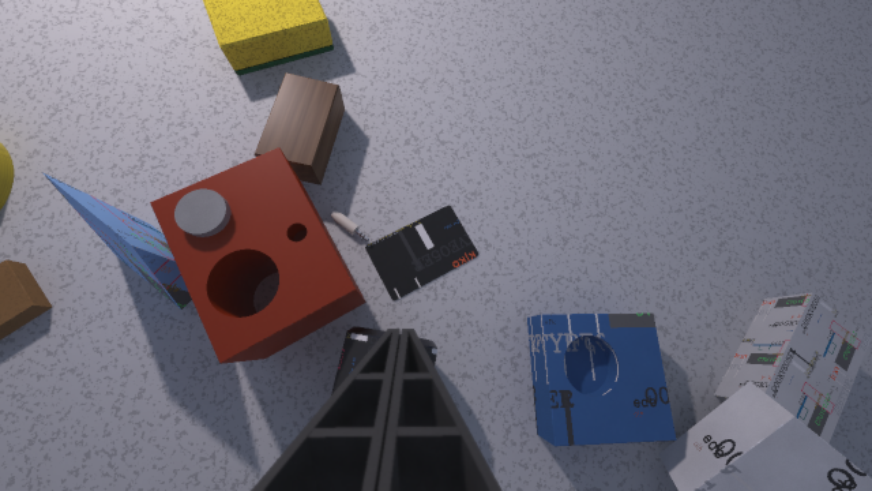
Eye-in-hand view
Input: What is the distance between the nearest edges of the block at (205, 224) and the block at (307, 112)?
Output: Approx. 7 millimeters.
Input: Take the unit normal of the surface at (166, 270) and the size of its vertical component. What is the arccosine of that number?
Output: Approx. 90 deg.
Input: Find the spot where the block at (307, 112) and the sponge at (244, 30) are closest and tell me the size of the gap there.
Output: Approx. 42 millimeters.
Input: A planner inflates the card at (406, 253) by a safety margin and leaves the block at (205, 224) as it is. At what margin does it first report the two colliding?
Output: Approx. 19 millimeters.
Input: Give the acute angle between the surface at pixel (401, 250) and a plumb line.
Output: Approx. 90 deg.
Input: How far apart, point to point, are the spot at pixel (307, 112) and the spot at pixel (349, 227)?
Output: Approx. 102 millimeters.
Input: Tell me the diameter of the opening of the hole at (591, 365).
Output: Approx. 44 millimeters.
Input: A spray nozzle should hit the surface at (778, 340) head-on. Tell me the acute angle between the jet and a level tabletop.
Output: Approx. 0 deg.
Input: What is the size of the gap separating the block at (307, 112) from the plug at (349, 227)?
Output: Approx. 30 millimeters.
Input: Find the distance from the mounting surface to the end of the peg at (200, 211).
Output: Approx. 7 millimeters.
